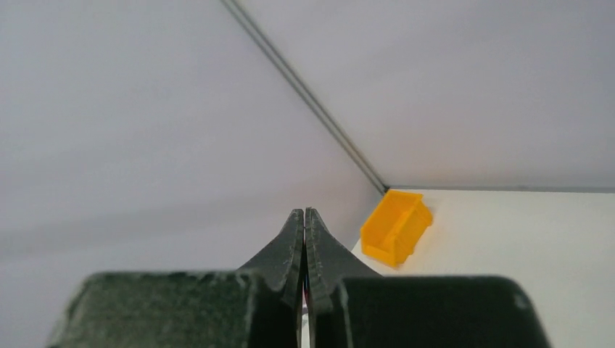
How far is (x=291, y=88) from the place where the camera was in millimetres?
848

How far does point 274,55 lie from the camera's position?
807 millimetres

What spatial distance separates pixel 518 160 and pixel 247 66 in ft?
2.122

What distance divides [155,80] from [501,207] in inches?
31.25

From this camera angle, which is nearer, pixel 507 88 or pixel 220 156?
pixel 507 88

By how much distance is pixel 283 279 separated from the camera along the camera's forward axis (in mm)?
69

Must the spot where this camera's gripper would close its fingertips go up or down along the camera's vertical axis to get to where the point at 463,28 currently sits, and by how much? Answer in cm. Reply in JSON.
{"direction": "up", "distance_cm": 25.9}

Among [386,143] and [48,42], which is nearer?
[48,42]

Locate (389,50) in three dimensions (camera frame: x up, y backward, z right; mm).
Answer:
(251, -619, 161)

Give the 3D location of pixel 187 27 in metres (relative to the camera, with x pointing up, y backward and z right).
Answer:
(0.335, -0.700, -0.272)

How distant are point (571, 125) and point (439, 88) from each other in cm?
22.4

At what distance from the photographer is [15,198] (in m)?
0.546

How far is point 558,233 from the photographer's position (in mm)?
557

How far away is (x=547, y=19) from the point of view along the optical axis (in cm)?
43.1

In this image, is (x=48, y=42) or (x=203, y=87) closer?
(x=48, y=42)

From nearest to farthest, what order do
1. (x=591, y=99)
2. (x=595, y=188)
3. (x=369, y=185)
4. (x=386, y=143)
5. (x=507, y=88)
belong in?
(x=591, y=99) < (x=507, y=88) < (x=595, y=188) < (x=386, y=143) < (x=369, y=185)

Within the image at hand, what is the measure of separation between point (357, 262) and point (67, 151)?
2.257 feet

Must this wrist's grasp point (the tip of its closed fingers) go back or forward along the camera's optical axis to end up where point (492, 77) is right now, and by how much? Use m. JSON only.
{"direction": "forward", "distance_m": 0.389}

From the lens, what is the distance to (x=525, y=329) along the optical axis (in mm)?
30

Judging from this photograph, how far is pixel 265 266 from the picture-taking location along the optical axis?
79 mm

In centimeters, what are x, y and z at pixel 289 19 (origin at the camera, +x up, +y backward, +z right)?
(36.2, -71.6, -4.4)

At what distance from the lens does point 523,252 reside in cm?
57.4

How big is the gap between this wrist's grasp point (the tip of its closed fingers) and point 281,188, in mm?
693

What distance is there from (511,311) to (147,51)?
30.35 inches

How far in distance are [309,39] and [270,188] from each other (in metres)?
0.377

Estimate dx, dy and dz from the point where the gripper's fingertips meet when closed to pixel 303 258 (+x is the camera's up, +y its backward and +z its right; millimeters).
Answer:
(-5, 62, 0)

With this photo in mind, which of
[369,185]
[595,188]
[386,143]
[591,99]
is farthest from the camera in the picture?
[369,185]
